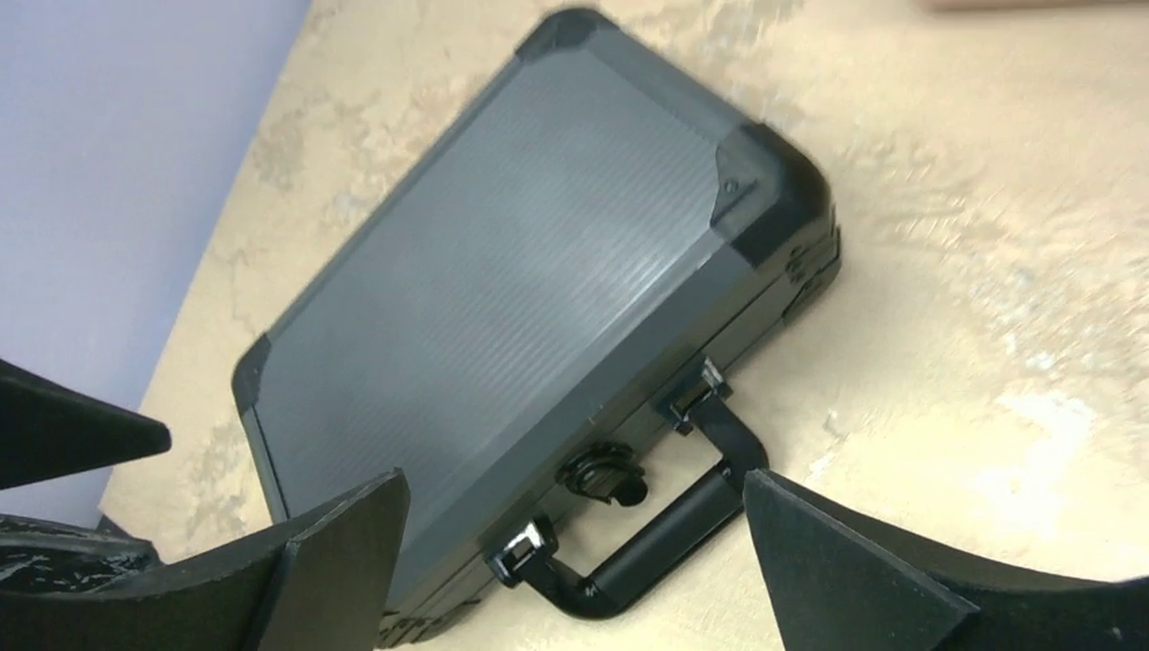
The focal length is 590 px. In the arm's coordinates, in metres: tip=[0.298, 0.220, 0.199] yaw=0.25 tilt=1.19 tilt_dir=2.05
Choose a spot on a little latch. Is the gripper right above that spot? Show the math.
Little latch: pixel (603, 475)
Where the gripper would land: (757, 524)
Gap right in the image ≈ -0.058 m
Gap up in the image ≈ 0.022 m
Image right, in the arm's axes = (cos(yaw), sin(yaw)) = (cos(0.25), sin(0.25)) = (0.969, 0.247)
Image up, in the arm's axes = (-sin(yaw), cos(yaw)) = (-0.247, 0.969)
Move = gap right × image right + gap up × image up = -0.058 × (0.969, 0.247) + 0.022 × (-0.247, 0.969) = (-0.062, 0.007) m
New position = tip + move = (0.298, 0.220) + (-0.062, 0.007) = (0.236, 0.227) m
Distance to move = √((-0.062)² + 0.007²) = 0.062 m
Lined up (within 0.02 m)? 0.062 ≥ 0.02, so no
